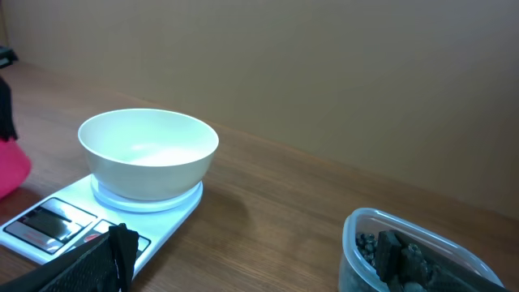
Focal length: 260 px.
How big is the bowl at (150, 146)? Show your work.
Real size ~ 13.3 cm
Edge pixels: (86, 154), (213, 154)
Size in pixels = 213 - 86 = 127 px
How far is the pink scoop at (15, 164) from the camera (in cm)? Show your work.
Real size ~ 5.8 cm
Edge pixels: (15, 142), (15, 188)
Size in pixels = 188 - 142 = 46 px
Depth = focal length * real size / size in pixels = 260 * 5.8 / 46 = 32.8 cm
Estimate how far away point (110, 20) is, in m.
0.666
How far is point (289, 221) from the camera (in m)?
0.397
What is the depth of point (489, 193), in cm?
54.8
